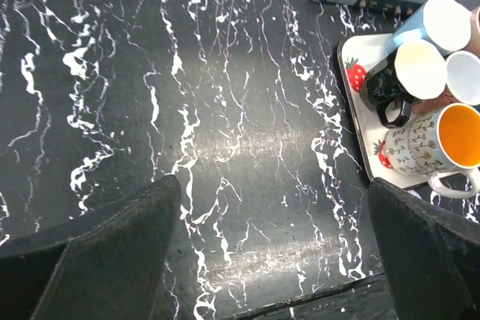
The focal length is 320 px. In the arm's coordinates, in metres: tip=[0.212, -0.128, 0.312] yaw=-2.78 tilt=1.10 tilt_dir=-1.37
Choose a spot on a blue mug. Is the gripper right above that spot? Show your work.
Blue mug: pixel (439, 24)
Where the gripper would land: (210, 199)
Gap right in the image ≈ 0.292 m
Gap up in the image ≈ 0.239 m
Image right, in the arm's axes = (cos(yaw), sin(yaw)) = (cos(-2.78), sin(-2.78)) = (-0.935, -0.354)
Image up, in the arm's axes = (-sin(yaw), cos(yaw)) = (0.354, -0.935)
Move = gap right × image right + gap up × image up = 0.292 × (-0.935, -0.354) + 0.239 × (0.354, -0.935) = (-0.188, -0.327) m
Goal = tip + move = (0.212, -0.128) + (-0.188, -0.327) = (0.024, -0.455) m
Length of the move = √((-0.188)² + (-0.327)²) = 0.377 m
Lined up (within 0.02 m)? 0.377 ≥ 0.02, so no
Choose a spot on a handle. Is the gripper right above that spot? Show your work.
Handle: pixel (472, 174)
Where the gripper would land: (210, 199)
Gap right in the image ≈ 0.324 m
Gap up in the image ≈ 0.032 m
Image right, in the arm's axes = (cos(yaw), sin(yaw)) = (cos(-2.78), sin(-2.78)) = (-0.935, -0.354)
Image up, in the arm's axes = (-sin(yaw), cos(yaw)) = (0.354, -0.935)
Move = gap right × image right + gap up × image up = 0.324 × (-0.935, -0.354) + 0.032 × (0.354, -0.935) = (-0.292, -0.145) m
Goal = tip + move = (0.212, -0.128) + (-0.292, -0.145) = (-0.080, -0.273) m
Length of the move = √((-0.292)² + (-0.145)²) = 0.326 m
Lined up (within 0.02 m)? 0.326 ≥ 0.02, so no
